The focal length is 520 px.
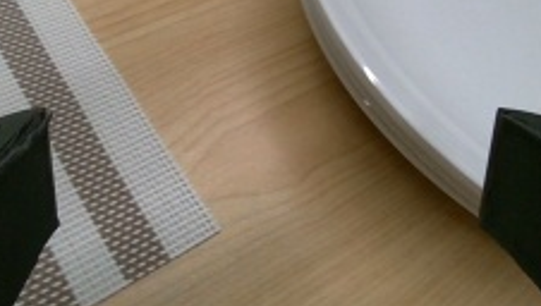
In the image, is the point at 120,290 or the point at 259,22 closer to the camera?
the point at 120,290

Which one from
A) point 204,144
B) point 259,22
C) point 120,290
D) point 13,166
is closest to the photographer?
point 13,166

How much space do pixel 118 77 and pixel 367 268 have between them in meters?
0.09

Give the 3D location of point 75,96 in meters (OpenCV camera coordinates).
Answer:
(-0.054, -0.016, 0.139)

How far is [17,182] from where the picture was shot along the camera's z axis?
0.08 m

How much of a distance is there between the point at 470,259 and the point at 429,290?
0.053 ft

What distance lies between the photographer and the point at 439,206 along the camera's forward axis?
0.15 meters

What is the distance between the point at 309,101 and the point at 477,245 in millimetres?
60

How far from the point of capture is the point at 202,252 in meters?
0.13

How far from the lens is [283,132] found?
15.0cm

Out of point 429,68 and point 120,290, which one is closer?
point 120,290

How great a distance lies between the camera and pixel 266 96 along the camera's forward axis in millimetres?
154

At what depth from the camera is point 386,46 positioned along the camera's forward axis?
15.4 cm

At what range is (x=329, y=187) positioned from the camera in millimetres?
145

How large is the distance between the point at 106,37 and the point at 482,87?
0.378 feet

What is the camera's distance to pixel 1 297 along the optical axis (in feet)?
0.24

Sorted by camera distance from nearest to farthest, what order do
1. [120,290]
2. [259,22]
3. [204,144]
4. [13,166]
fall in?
[13,166] → [120,290] → [204,144] → [259,22]

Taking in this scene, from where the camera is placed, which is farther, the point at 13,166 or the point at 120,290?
the point at 120,290

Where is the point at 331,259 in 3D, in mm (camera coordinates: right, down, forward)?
(15, 27, 136)

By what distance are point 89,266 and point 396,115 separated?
8.0cm

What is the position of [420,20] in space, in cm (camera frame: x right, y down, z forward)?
(4.8, -4.3, 16.9)

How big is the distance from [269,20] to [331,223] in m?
0.07

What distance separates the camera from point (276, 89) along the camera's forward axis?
0.16 meters
